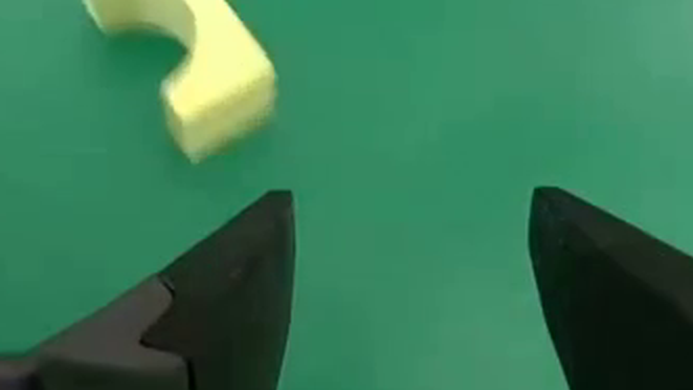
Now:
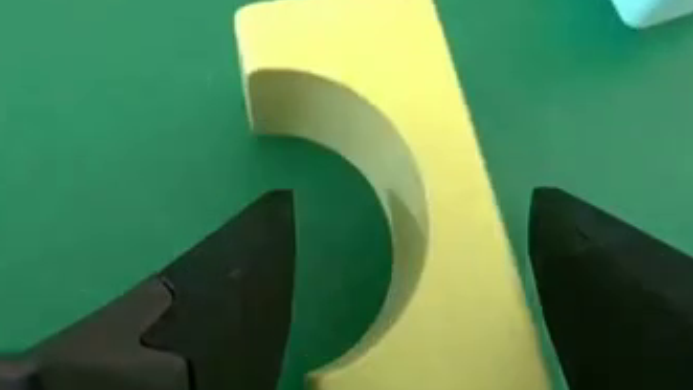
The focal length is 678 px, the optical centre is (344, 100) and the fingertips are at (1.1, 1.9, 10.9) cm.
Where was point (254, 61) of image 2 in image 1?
out of view
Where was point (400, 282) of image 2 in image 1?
[190, 54]
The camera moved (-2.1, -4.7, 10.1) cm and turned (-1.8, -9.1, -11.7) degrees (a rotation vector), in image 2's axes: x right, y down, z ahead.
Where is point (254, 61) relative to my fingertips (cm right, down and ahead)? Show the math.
Match in image 1: out of view, so can't triangulate
Depth ≈ 10.3 cm
Right of the camera = (x - centre x) × depth / focal length = (254 - 344) × 10.3 / 678 = -1.4 cm
Down from the camera = (y - centre y) × depth / focal length = (61 - 100) × 10.3 / 678 = -0.6 cm
Offset = (right, down, depth) - fingertips = (-1.4, -0.6, 10.3) - (1.1, 1.9, 10.9) = (-2.5, -2.5, -0.6) cm
Is that point where the fingertips would close? no
